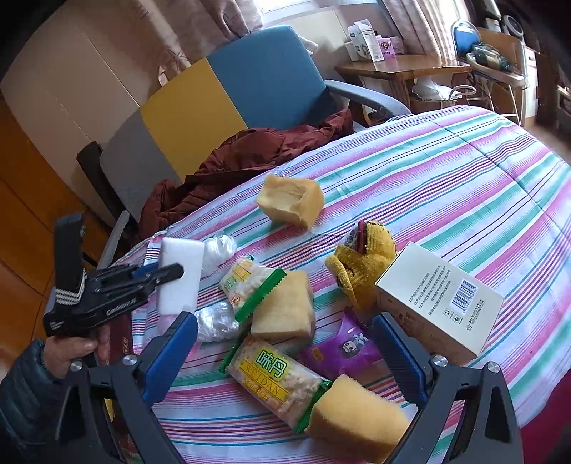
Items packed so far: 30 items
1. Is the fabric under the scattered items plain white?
No, it's striped.
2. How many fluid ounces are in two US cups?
16 fluid ounces
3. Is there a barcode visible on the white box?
Yes, the white box has a barcode on it.
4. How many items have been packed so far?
30 items
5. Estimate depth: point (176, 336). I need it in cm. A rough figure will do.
9 centimetres.
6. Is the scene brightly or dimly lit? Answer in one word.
Brightly
